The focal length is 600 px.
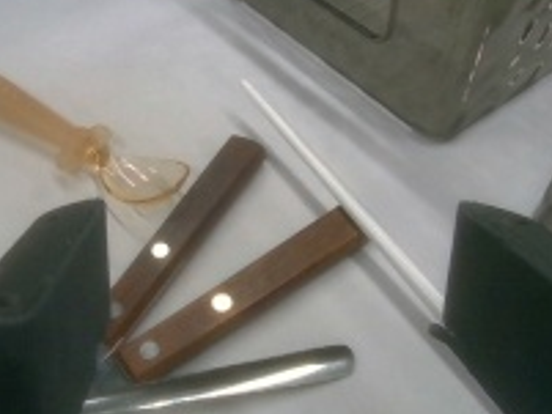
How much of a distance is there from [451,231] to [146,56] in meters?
0.163

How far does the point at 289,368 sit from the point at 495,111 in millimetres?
148

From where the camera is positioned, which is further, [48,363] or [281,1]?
[281,1]

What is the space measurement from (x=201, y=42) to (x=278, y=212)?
11.1 centimetres

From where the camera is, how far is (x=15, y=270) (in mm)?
76

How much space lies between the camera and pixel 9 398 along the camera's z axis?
0.066m

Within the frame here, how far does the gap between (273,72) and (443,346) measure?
146mm

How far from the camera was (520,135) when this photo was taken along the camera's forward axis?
25.4 centimetres

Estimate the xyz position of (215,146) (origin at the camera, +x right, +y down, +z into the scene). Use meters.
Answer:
(-0.026, -0.025, 0.248)

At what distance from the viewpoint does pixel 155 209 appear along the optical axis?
0.228 metres

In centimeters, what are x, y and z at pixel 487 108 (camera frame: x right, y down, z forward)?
(8.6, -4.1, 25.2)

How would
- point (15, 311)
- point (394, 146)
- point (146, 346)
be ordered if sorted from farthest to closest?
point (394, 146) → point (146, 346) → point (15, 311)

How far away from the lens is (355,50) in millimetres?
256

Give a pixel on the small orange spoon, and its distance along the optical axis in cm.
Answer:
[56, 130], 24.4 cm

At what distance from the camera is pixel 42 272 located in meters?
0.075

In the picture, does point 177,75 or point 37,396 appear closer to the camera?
point 37,396

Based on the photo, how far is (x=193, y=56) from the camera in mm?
285

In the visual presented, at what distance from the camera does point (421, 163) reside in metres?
0.244
